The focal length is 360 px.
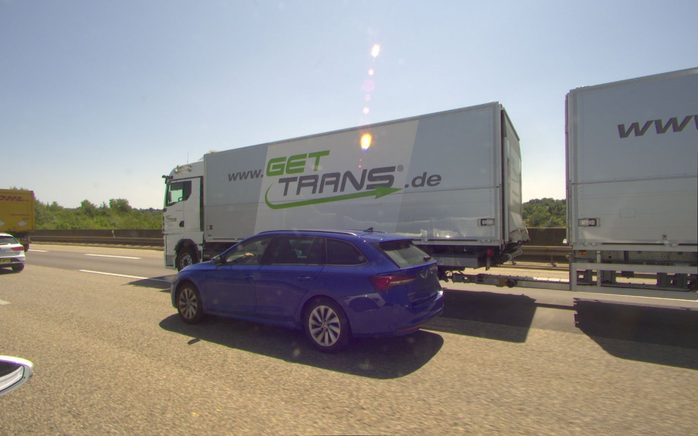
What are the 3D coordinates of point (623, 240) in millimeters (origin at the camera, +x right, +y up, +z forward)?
(4247, -235, 5534)

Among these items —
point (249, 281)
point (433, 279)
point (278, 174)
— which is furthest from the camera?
point (278, 174)

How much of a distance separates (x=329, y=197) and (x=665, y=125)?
233 inches

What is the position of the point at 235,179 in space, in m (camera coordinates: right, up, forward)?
(-3.17, 1.19, 9.88)

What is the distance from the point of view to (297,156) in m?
8.73

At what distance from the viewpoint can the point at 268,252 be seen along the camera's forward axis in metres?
5.07

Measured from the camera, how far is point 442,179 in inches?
272

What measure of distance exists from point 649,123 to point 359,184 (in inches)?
194

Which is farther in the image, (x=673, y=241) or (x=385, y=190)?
(x=385, y=190)

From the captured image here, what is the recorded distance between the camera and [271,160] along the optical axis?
9166 millimetres

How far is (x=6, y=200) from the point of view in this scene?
76.8 feet

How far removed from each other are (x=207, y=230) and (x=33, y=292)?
4.15 metres

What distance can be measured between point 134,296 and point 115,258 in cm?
1216

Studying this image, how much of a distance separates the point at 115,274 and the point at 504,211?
39.9ft

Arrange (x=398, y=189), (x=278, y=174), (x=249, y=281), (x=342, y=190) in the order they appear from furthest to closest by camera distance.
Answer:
(x=278, y=174)
(x=342, y=190)
(x=398, y=189)
(x=249, y=281)

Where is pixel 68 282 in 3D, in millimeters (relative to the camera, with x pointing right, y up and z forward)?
(-8061, -1587, 10230)

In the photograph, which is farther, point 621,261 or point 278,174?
point 278,174

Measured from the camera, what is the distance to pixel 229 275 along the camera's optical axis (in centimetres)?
515

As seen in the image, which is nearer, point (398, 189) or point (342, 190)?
point (398, 189)

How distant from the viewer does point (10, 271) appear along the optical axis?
502 inches

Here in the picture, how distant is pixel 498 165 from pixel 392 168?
2.06m

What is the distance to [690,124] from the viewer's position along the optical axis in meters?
5.01

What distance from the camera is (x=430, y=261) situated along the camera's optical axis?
4.45 m
